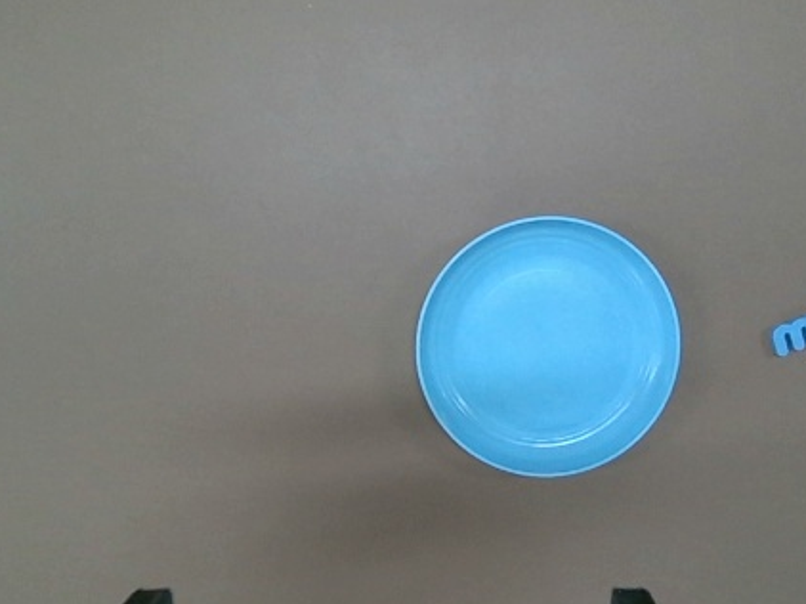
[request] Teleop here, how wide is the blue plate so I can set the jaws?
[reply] Around 19.6 cm across.
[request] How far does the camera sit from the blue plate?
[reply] Close to 57.0 cm.
